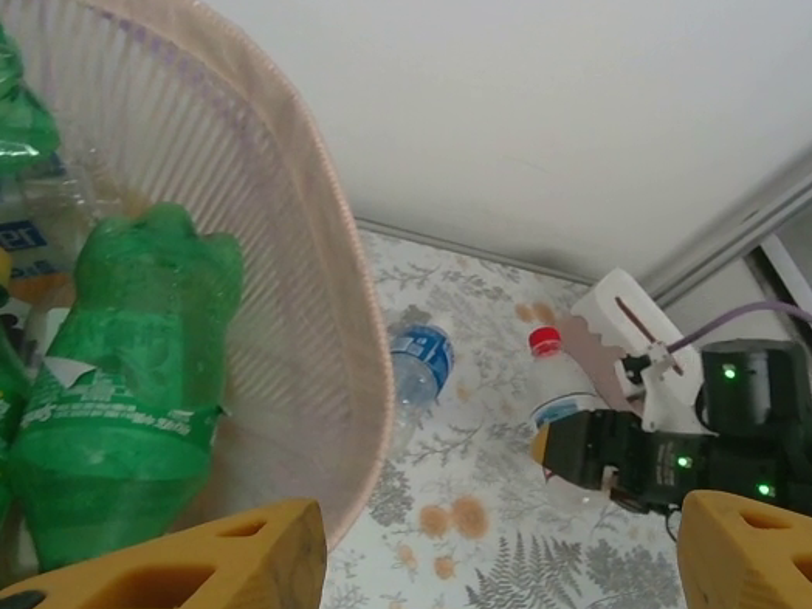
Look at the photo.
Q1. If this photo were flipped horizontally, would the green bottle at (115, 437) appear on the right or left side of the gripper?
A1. right

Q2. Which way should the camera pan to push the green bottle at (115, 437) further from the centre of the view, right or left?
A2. right

